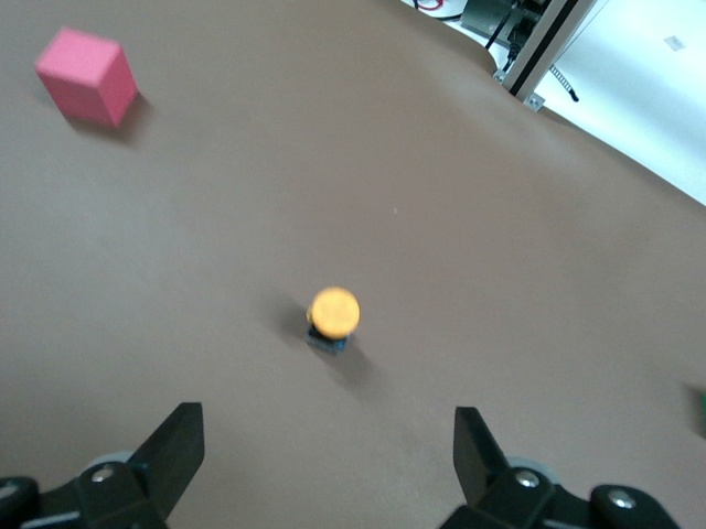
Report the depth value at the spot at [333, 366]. 39.7 cm
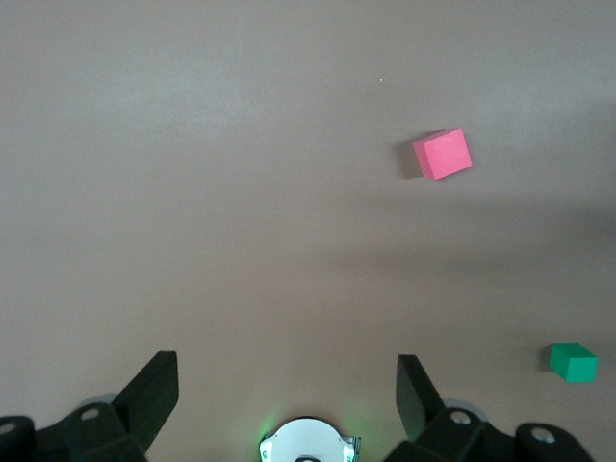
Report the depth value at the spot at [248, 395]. 72.6 cm
